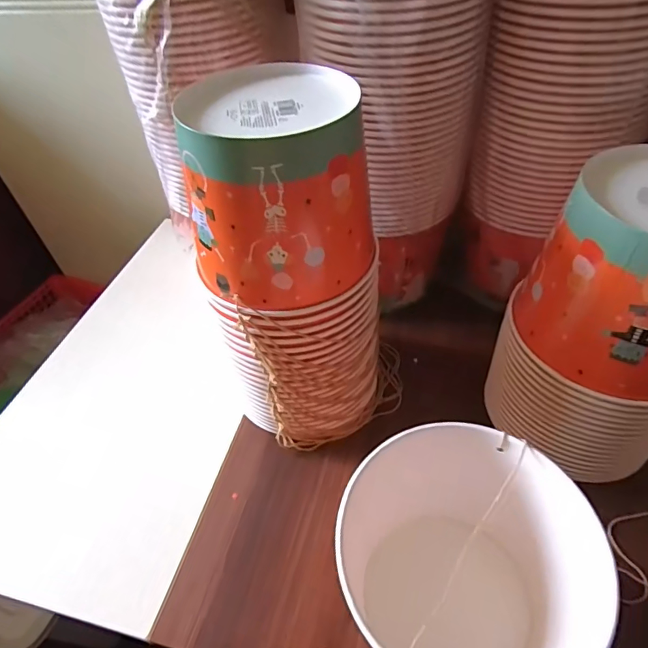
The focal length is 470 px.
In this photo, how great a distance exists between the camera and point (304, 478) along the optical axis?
1.533 feet

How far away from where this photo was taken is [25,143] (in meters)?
1.079

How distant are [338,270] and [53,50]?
1.142 m

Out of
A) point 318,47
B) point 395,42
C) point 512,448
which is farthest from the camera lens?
point 318,47

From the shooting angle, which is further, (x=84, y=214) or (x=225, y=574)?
(x=84, y=214)

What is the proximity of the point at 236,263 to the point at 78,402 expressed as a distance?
0.409 meters

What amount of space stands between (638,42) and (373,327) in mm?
310

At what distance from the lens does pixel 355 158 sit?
331mm

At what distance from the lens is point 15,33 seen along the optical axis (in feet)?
3.286

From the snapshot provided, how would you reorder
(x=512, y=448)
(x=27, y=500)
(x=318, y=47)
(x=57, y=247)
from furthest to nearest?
(x=57, y=247), (x=27, y=500), (x=318, y=47), (x=512, y=448)

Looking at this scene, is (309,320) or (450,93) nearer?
(309,320)

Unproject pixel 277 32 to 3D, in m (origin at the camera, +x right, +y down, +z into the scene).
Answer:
(-0.049, -0.308, 0.492)

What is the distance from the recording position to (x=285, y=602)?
389 mm

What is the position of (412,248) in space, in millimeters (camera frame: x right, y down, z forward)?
(106, -90, 559)

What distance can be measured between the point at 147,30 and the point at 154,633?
526 millimetres

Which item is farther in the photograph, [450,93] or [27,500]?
[27,500]

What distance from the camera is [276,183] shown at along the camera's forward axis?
11.90 inches

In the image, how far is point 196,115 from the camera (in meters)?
0.331

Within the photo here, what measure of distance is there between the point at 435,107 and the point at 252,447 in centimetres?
38.2

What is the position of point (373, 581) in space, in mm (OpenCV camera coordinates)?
(42, 215, 389)

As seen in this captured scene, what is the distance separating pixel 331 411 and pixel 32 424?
1.250ft

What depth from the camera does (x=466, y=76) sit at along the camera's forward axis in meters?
0.424

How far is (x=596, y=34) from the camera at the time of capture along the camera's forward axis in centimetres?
36.6
